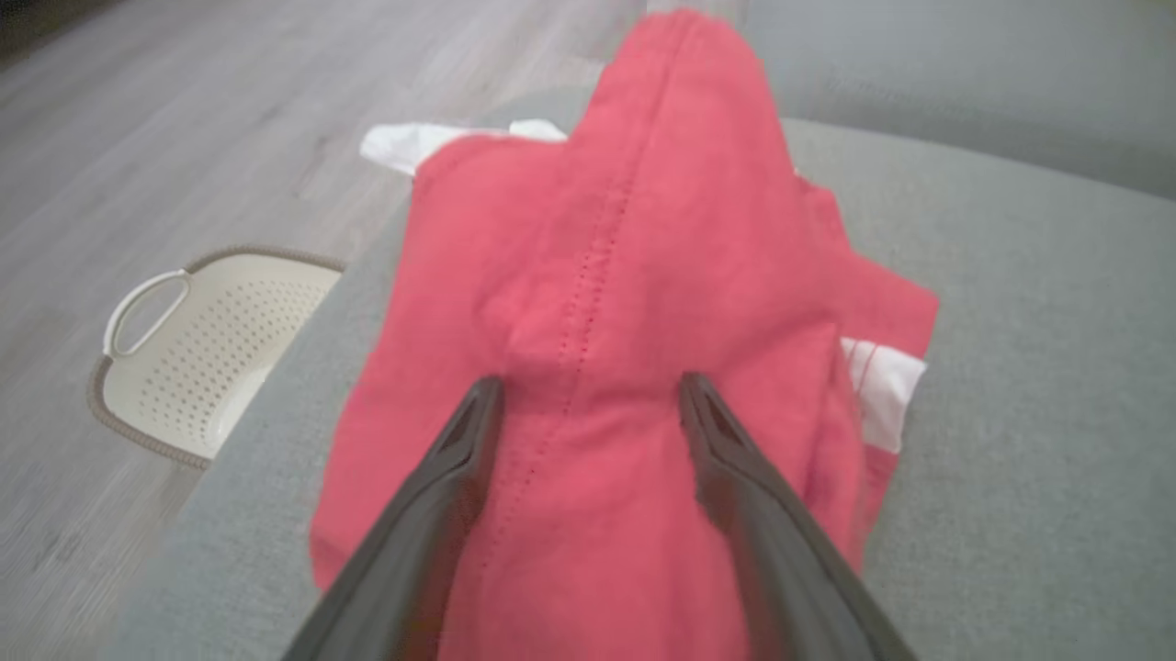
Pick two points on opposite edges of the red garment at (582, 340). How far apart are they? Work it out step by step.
Real span: about 13.0 cm
Edges: (396, 281), (858, 427)
Span in the image = sqrt((858 - 396)^2 + (427 - 281)^2) = 485 px
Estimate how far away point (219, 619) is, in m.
0.145
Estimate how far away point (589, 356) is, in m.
0.101
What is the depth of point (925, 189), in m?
0.229
